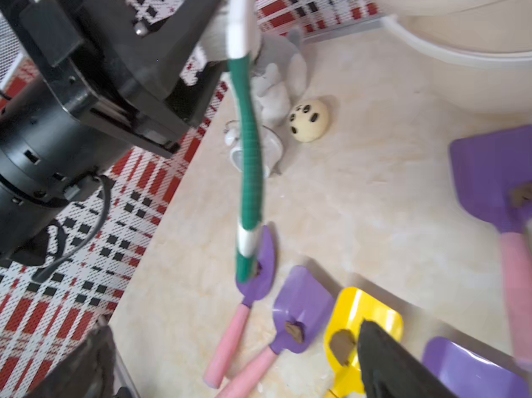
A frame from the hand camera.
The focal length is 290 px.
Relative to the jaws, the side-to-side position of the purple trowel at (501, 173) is 0.262 m to the right.
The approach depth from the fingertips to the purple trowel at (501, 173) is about 0.196 m.
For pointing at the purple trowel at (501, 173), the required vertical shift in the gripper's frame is down.
